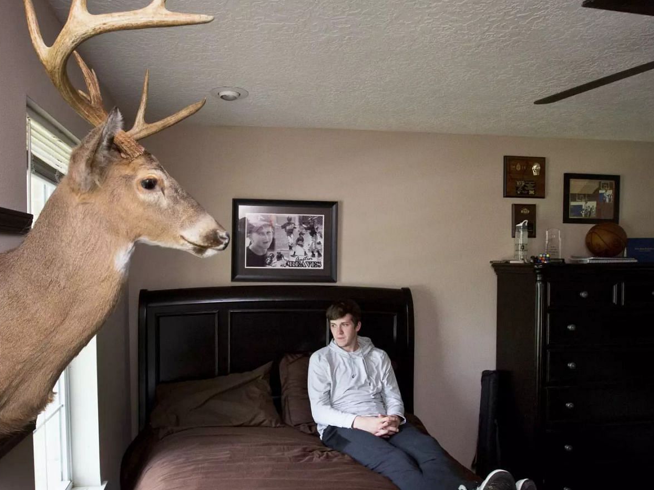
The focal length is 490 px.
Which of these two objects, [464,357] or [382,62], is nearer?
[382,62]

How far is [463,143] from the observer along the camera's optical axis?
3.60m

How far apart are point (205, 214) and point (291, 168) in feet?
7.74

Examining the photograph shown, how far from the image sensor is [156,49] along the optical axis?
2021 mm

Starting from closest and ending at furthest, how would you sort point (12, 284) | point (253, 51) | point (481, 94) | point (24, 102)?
1. point (12, 284)
2. point (24, 102)
3. point (253, 51)
4. point (481, 94)

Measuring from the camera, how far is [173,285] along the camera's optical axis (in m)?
3.05

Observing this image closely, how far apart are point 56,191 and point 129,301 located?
2240 millimetres

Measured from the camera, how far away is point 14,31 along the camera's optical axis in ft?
4.23

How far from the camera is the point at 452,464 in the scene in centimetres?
231

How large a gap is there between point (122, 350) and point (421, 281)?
2019mm

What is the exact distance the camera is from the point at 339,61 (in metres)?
2.24

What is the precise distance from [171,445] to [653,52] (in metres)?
2.76

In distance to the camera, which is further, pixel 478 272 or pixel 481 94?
pixel 478 272

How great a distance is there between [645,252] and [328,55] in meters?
2.78

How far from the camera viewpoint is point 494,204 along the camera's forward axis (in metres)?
3.64

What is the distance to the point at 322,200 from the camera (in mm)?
3310

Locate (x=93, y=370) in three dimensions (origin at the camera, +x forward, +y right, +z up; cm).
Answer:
(216, -110, -59)

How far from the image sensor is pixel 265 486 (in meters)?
1.86

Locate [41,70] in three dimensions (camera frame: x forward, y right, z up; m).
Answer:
(1.50, -0.90, 0.55)

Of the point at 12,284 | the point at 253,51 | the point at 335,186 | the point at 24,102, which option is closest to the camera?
the point at 12,284

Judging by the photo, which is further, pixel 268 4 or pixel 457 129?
pixel 457 129

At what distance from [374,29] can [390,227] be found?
1.67 meters

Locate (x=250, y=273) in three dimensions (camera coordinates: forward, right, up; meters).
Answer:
(3.15, -0.51, -0.19)
